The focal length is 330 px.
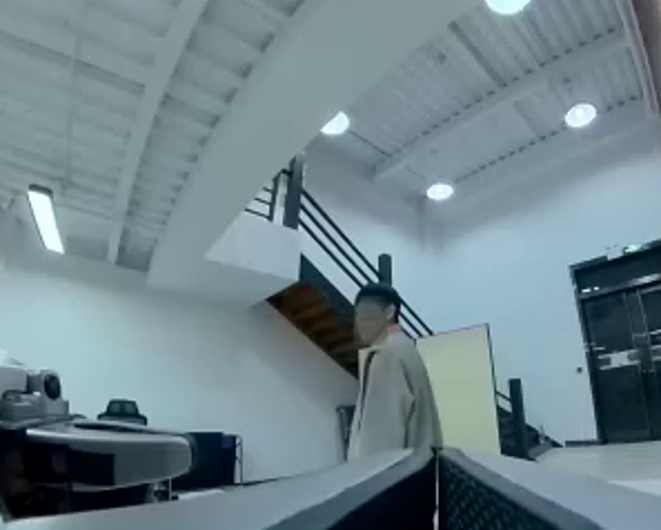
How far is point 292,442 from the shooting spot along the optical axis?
14.958ft

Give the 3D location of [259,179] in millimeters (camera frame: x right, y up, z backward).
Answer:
(-475, 555, -2253)

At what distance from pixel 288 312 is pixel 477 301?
379.3 centimetres

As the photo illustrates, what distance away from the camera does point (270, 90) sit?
5.433 ft

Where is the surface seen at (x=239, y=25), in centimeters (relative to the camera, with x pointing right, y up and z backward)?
(-54.8, 124.8, -164.9)

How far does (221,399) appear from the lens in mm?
4292

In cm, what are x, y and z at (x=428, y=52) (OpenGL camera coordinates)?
(129.7, 327.4, -452.7)

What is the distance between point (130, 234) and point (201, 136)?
1930 millimetres

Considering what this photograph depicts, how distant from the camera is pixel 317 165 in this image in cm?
628.1

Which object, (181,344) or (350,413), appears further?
(350,413)

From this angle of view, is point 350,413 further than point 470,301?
No

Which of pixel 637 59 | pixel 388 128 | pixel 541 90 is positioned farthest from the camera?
pixel 388 128

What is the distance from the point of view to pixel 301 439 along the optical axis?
4646mm

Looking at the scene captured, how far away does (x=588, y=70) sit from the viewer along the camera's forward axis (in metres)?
4.042

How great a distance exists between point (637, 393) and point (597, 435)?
3.245 ft

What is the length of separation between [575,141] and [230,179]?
6402 millimetres

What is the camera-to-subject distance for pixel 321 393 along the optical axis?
5.093 meters

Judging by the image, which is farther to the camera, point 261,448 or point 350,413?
point 350,413

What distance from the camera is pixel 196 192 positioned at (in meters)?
2.566

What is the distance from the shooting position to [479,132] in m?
5.851

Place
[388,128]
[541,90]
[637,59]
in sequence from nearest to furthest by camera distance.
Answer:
[637,59] < [541,90] < [388,128]

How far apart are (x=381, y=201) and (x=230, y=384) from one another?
14.942 ft

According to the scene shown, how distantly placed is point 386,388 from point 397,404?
69mm
